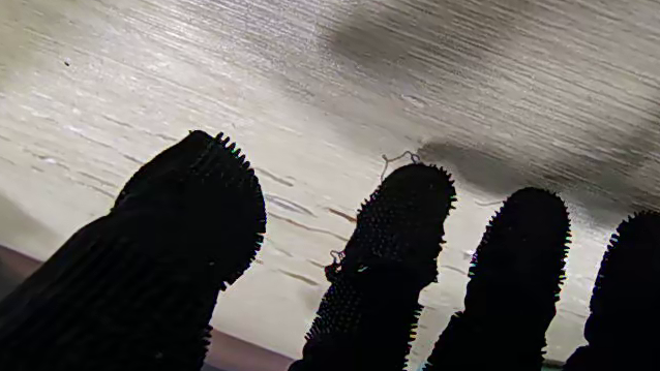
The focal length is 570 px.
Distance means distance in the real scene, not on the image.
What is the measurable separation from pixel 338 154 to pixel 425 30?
63 mm

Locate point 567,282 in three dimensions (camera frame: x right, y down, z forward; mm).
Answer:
(76, 31, 173)

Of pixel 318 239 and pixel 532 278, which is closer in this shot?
pixel 532 278

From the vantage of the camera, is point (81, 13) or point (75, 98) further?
point (75, 98)

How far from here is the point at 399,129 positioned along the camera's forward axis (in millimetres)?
135

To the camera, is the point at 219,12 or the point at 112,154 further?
the point at 112,154

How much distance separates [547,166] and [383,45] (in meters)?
0.047

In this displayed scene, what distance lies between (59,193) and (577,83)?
0.999 ft

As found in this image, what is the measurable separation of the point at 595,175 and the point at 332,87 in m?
0.062

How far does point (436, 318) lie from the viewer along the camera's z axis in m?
0.259

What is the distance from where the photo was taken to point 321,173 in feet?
0.573

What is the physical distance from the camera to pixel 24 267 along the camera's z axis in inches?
24.18

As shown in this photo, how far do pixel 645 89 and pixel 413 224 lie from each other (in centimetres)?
4.9

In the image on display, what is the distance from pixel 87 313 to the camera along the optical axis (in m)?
0.069

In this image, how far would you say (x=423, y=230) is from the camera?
0.110m

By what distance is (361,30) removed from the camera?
0.110 metres

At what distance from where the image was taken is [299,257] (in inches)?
10.24

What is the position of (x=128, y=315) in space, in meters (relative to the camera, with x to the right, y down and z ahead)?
(-0.023, 0.015, 0.071)

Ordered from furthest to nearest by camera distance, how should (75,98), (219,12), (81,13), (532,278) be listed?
(75,98)
(81,13)
(219,12)
(532,278)

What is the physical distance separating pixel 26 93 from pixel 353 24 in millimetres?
154

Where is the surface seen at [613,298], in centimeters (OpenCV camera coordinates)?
(5.3, 2.1, 9.9)

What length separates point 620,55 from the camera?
88 mm

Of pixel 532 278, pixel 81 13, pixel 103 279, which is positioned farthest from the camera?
pixel 81 13
